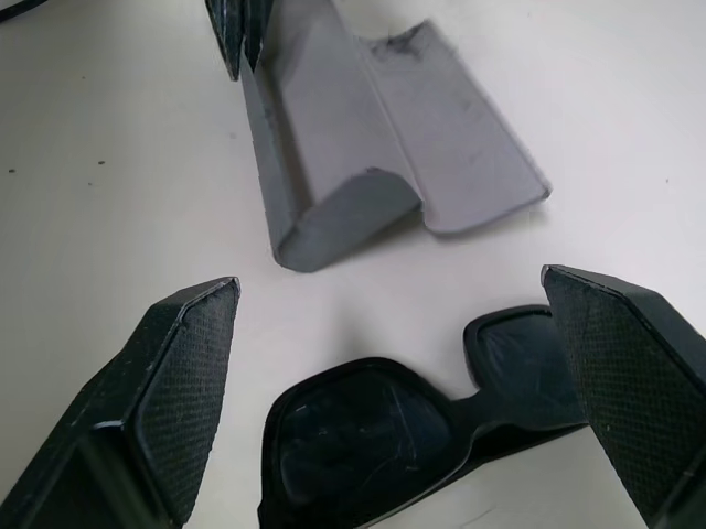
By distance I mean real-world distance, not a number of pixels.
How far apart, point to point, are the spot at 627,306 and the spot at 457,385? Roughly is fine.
0.10 m.

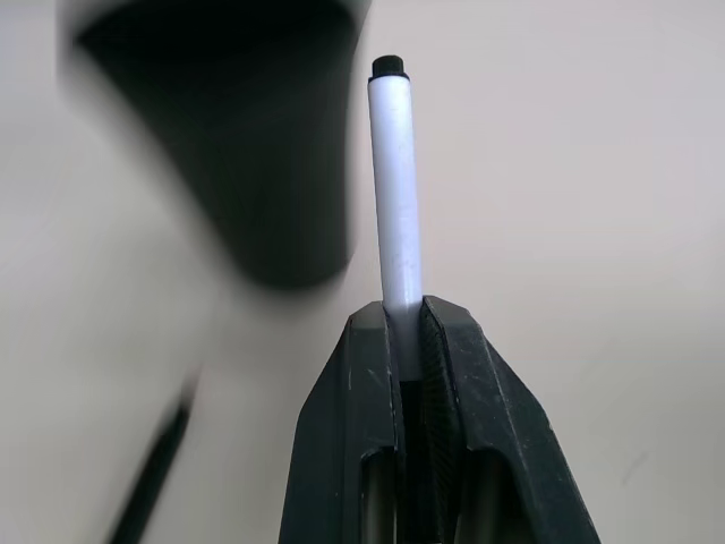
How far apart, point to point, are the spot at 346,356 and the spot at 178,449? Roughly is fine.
0.13 m.

